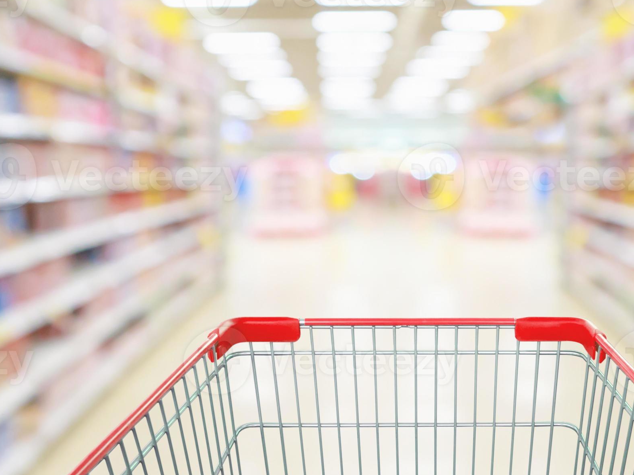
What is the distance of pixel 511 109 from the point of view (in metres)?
9.95

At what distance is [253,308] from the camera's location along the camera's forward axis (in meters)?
5.17

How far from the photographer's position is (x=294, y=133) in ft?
30.0

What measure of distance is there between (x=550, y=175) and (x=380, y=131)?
37.1 ft

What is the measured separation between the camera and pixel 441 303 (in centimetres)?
511

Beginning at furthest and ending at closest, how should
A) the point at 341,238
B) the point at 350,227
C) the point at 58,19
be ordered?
the point at 350,227
the point at 341,238
the point at 58,19

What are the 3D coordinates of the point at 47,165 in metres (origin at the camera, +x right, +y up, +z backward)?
(-1.21, 0.34, -2.95)

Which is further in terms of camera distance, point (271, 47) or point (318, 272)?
point (271, 47)

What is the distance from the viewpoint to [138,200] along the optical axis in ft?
14.0

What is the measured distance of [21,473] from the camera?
2.58 m

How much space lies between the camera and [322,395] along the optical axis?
10.3 ft

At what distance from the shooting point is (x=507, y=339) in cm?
337

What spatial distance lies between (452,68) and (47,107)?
1393cm

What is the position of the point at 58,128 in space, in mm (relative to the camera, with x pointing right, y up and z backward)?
(-1171, 511, -2957)

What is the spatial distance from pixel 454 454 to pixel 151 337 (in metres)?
3.33

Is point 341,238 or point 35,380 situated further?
point 341,238

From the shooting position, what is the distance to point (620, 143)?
4153 millimetres

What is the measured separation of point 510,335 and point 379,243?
17.9ft

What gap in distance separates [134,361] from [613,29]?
13.7 feet

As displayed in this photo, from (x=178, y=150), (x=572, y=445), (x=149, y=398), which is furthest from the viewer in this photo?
(x=178, y=150)

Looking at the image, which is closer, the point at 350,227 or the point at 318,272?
the point at 318,272

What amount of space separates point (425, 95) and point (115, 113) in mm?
19319

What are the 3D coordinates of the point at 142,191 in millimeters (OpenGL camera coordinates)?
(-1169, 332, -4363)
